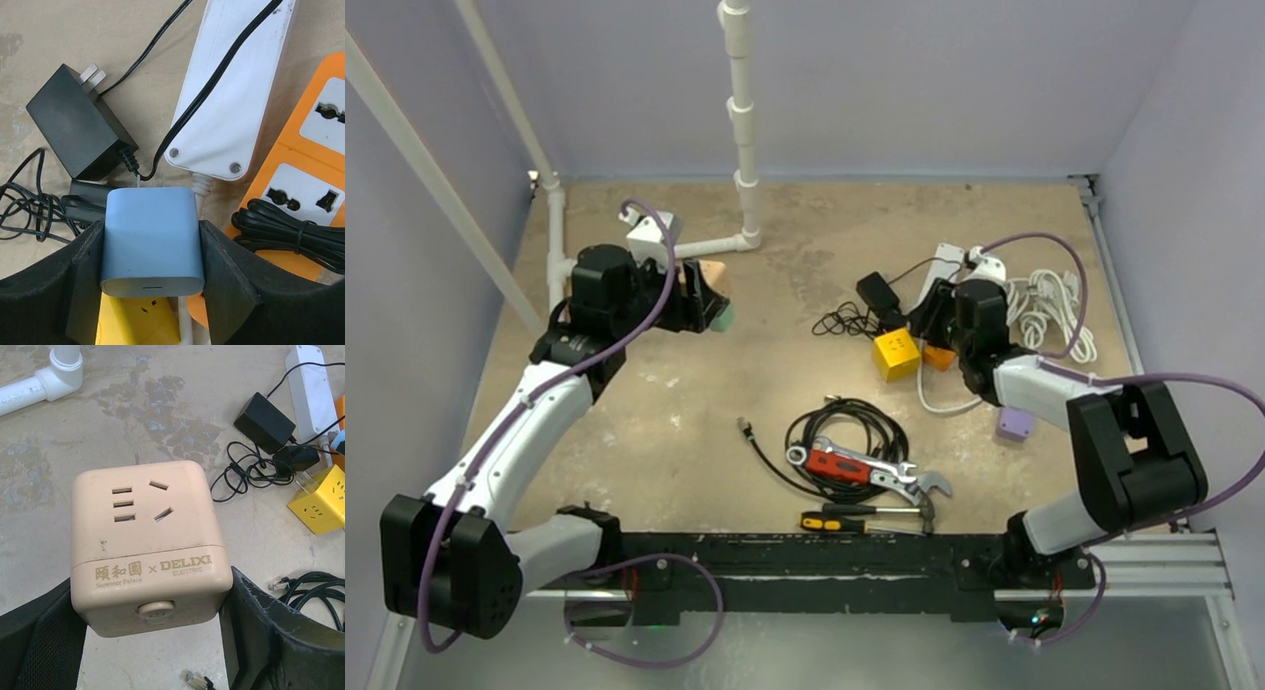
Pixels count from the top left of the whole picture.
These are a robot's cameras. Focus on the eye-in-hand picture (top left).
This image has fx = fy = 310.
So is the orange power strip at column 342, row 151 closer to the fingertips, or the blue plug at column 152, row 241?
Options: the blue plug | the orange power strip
the blue plug
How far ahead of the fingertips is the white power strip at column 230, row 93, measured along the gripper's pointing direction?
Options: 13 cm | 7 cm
7 cm
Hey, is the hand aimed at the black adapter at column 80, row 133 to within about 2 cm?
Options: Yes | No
No
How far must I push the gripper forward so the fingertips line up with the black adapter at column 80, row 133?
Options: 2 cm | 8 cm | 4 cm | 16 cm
8 cm
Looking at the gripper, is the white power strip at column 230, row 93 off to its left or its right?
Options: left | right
right
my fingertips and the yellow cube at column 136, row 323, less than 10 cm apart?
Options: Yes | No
Yes
